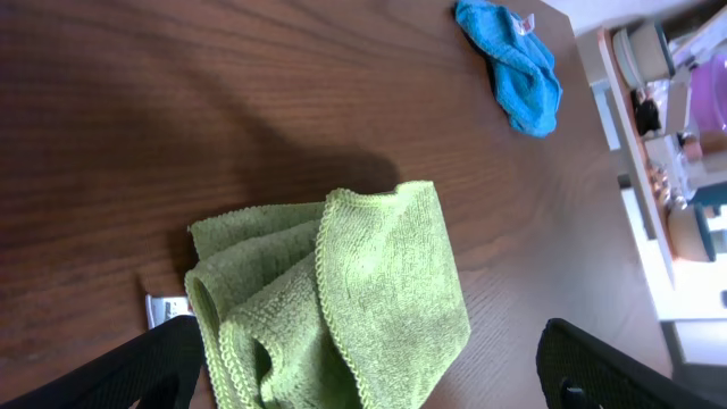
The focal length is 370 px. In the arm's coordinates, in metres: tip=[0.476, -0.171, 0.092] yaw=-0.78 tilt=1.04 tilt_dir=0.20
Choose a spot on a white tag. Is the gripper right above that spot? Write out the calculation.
White tag: pixel (524, 26)
Spot straight below the gripper: (263, 334)
Error right in the image: about 0.290 m
Error up in the image: about 0.339 m
Image right, in the arm's axes = (cos(yaw), sin(yaw)) = (cos(-0.78), sin(-0.78)) = (0.711, -0.703)
Image up, in the arm's axes = (-sin(yaw), cos(yaw)) = (0.703, 0.711)
Move = error right * image right + error up * image up = 0.290 * (0.711, -0.703) + 0.339 * (0.703, 0.711) = (0.445, 0.037) m
New position = tip + move = (0.476, -0.171) + (0.445, 0.037) = (0.921, -0.134) m
Length of the move = sqrt(0.445^2 + 0.037^2) = 0.447 m
Lined up (within 0.02 m)? 0.447 >= 0.02, so no
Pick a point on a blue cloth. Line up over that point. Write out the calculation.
Blue cloth: pixel (528, 91)
Spot straight below the gripper: (263, 334)
Error right in the image: about 0.306 m
Error up in the image: about 0.264 m
Image right, in the arm's axes = (cos(yaw), sin(yaw)) = (cos(-0.78), sin(-0.78)) = (0.711, -0.703)
Image up, in the arm's axes = (-sin(yaw), cos(yaw)) = (0.703, 0.711)
Move = error right * image right + error up * image up = 0.306 * (0.711, -0.703) + 0.264 * (0.703, 0.711) = (0.403, -0.027) m
New position = tip + move = (0.476, -0.171) + (0.403, -0.027) = (0.879, -0.198) m
Length of the move = sqrt(0.403^2 + (-0.027)^2) = 0.404 m
Already lined up (within 0.02 m)? 0.404 >= 0.02, so no
